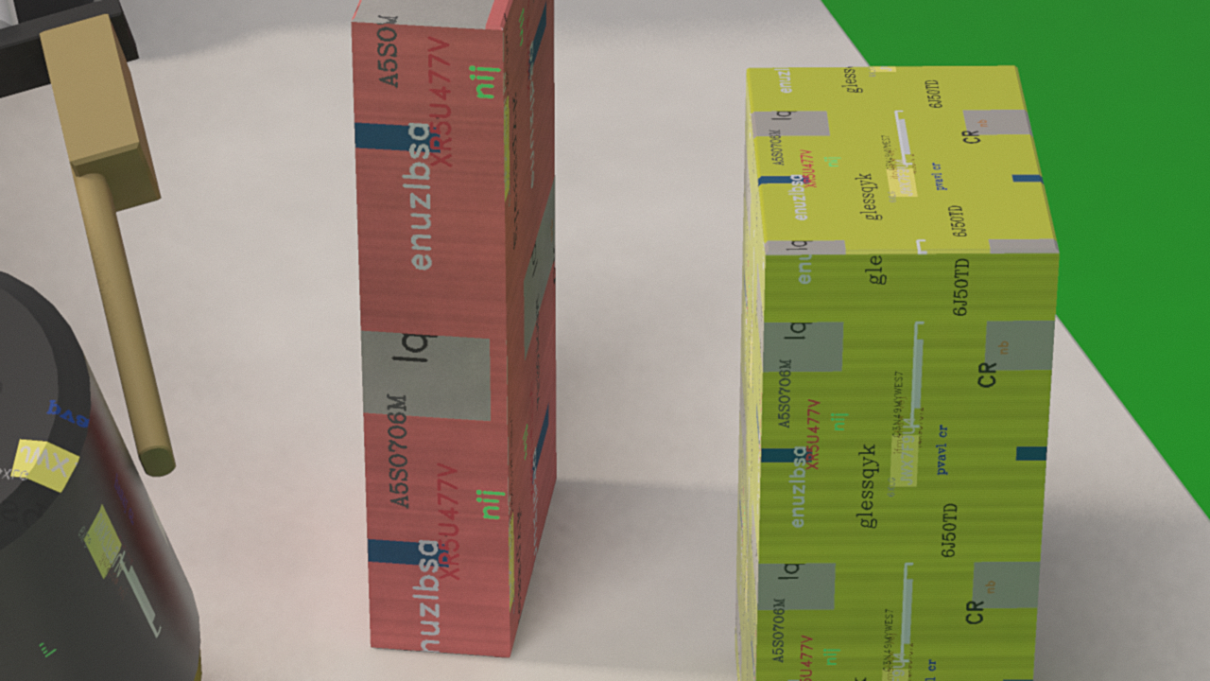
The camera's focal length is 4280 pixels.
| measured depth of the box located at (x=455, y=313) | 107.7 centimetres |
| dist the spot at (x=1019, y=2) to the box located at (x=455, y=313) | 197.4 centimetres |
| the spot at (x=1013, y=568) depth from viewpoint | 100.7 centimetres |
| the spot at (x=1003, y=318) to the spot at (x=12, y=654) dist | 23.7 centimetres |
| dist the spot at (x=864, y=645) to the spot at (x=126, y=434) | 29.2 centimetres |
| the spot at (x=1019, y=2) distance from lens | 301.0 centimetres |
